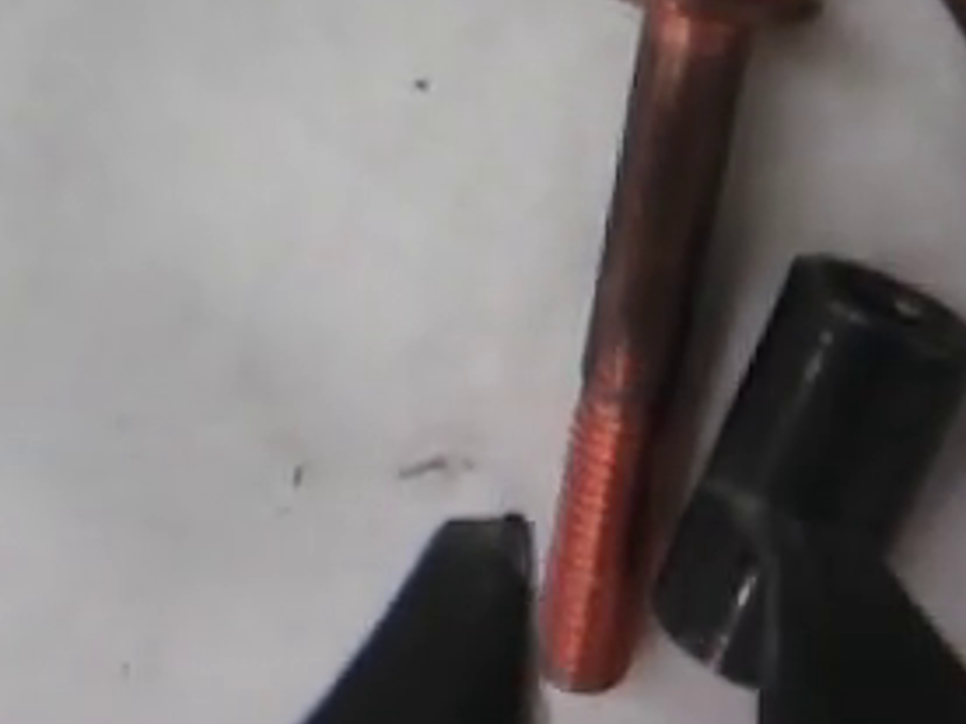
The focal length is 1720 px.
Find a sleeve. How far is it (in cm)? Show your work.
Position in the image: (831, 428)
Edges: (727, 675), (898, 284)
Apparent size = √((898 - 727)² + (675 - 284)²) = 427 px
Real size ≈ 3.7 cm
Depth = focal length × real size / apparent size = 1720 × 3.7 / 427 = 14.9 cm
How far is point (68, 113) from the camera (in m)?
0.177
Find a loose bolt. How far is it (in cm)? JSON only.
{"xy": [659, 260], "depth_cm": 15.2}
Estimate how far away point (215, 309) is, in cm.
17.6
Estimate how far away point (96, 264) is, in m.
0.178
